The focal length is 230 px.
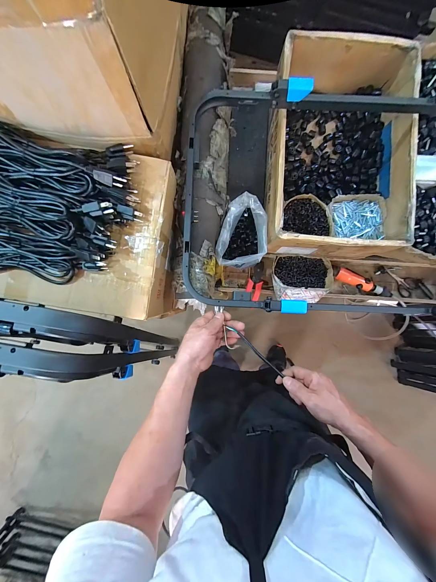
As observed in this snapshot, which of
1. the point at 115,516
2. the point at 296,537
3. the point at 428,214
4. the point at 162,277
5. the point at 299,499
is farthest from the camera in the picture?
the point at 428,214

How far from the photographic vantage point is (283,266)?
2.319ft

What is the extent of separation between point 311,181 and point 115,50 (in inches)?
22.93

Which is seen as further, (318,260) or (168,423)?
(318,260)

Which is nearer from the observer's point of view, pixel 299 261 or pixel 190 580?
pixel 190 580

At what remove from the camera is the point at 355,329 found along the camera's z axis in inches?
57.87

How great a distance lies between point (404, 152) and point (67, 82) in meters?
0.766

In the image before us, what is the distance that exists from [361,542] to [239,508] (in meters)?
0.121

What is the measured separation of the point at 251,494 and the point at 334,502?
0.093m

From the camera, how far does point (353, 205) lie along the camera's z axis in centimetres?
68.0

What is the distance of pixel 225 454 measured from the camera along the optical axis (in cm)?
41.1

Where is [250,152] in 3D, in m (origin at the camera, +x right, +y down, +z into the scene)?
(0.108, -0.461, 0.763)

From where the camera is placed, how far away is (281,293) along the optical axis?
67.3cm

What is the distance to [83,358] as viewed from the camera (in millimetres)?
431

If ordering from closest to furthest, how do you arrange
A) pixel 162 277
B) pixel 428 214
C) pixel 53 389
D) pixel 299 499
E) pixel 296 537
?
pixel 296 537 → pixel 299 499 → pixel 162 277 → pixel 428 214 → pixel 53 389

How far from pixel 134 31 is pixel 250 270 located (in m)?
0.582

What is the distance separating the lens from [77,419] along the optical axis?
1.453 meters

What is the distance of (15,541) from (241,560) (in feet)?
6.461

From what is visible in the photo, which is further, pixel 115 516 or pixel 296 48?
pixel 296 48

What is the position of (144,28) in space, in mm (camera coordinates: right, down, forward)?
(-112, -398, 348)

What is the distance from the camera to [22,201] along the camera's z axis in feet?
1.444

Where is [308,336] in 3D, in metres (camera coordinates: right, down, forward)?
(0.578, 0.289, 1.456)

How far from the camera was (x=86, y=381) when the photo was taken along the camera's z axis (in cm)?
147.7
